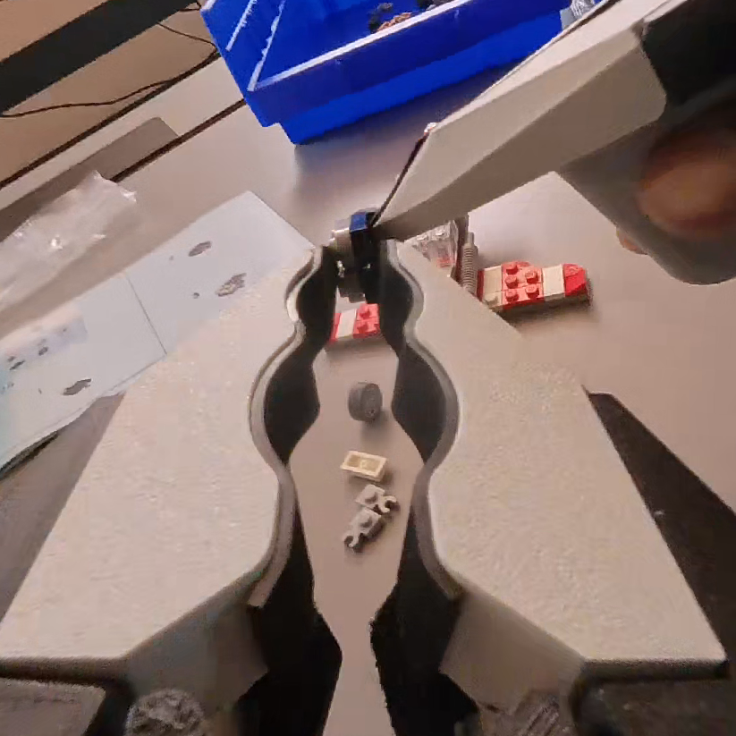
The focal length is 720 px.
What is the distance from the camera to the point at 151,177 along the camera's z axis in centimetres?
55.3

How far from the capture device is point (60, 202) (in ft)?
1.87

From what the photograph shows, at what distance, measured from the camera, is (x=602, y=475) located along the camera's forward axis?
0.278ft

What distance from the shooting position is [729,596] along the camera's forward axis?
7.2cm

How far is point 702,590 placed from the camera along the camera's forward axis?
0.237 feet
